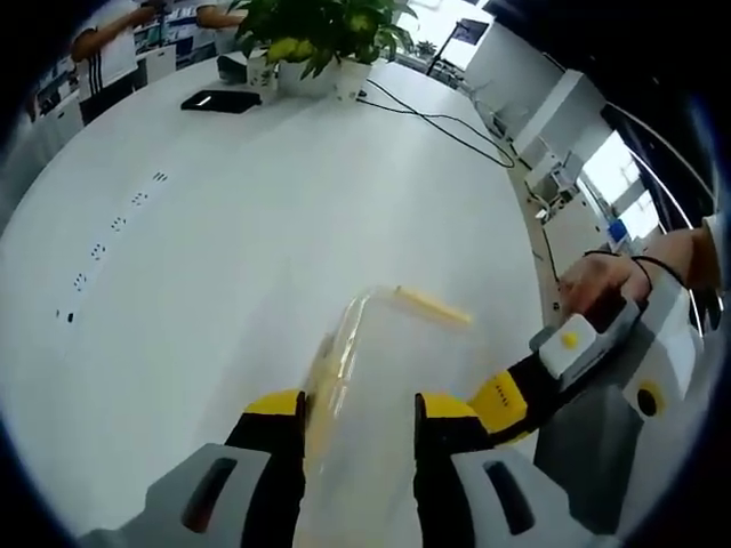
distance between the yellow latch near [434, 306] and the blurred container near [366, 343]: 8.9 centimeters
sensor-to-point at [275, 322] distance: 19.2 centimeters
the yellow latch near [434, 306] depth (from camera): 25.0 centimeters
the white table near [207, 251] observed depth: 19.7 centimeters
